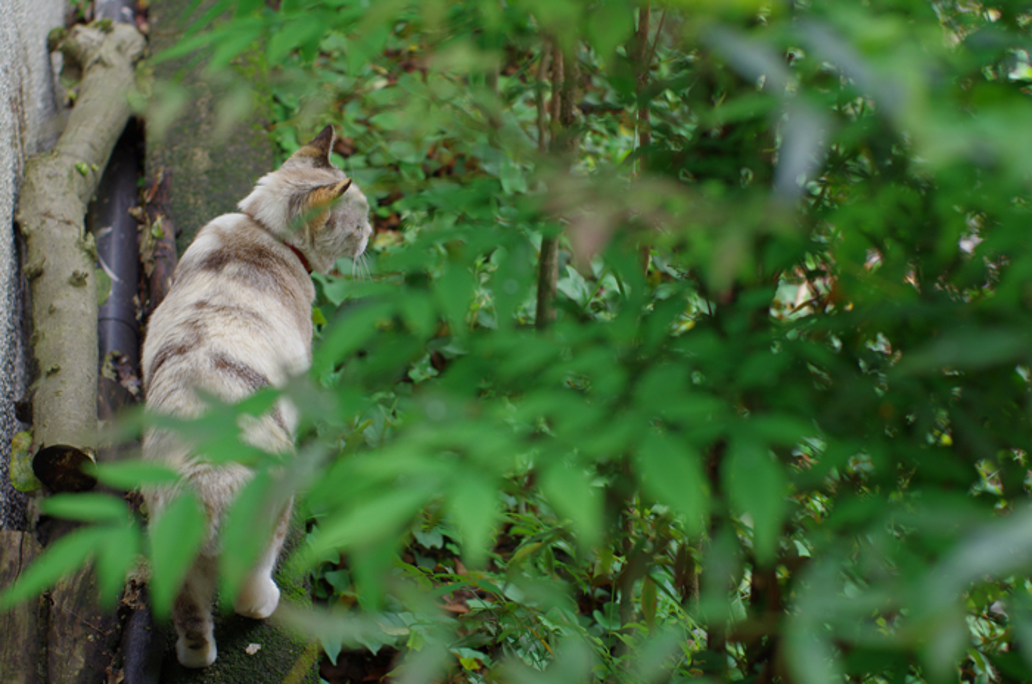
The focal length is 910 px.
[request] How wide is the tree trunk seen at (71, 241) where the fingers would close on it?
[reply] About 0.073m
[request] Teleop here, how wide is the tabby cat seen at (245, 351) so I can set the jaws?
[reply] About 0.129m
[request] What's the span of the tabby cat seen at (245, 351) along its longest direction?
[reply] About 0.430m
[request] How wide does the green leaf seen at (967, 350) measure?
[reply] About 0.017m
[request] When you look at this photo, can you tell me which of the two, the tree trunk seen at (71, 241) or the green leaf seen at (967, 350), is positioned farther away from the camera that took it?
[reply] The tree trunk
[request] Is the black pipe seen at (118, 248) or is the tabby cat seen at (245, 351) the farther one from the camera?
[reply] The black pipe
